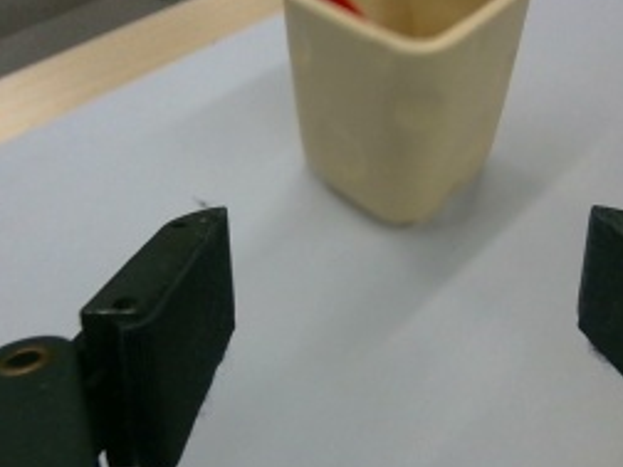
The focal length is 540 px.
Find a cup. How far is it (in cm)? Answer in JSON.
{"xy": [404, 67], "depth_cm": 19.3}
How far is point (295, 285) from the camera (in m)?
0.256
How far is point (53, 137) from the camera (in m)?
0.321
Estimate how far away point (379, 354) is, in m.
0.234
